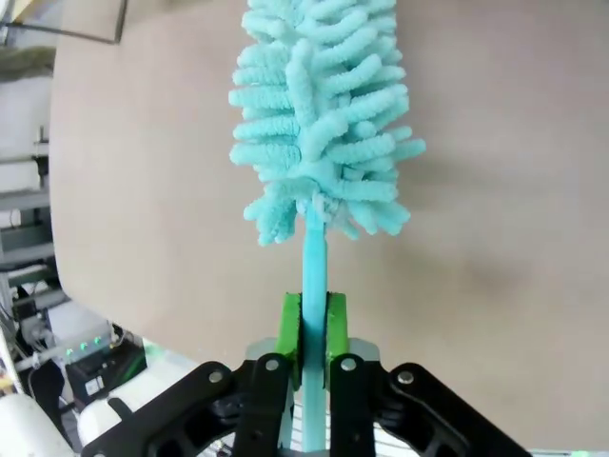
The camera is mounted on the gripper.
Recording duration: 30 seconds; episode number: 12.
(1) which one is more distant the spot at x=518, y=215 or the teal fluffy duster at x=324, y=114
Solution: The spot at x=518, y=215
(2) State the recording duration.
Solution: The recording duration is 30 seconds.
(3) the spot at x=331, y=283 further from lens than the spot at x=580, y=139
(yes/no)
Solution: Yes
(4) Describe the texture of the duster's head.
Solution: Soft, fuzzy, finger-like strands
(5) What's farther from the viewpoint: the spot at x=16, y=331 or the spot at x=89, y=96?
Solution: The spot at x=16, y=331
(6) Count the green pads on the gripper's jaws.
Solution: There are two green pads on the gripper's jaws.
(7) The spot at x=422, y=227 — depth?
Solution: Around 24.9 centimeters
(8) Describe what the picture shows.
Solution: A black gripper with green pads holds a teal fluffy duster by its handle above a plain light brown surface, with equipment visible at the left.
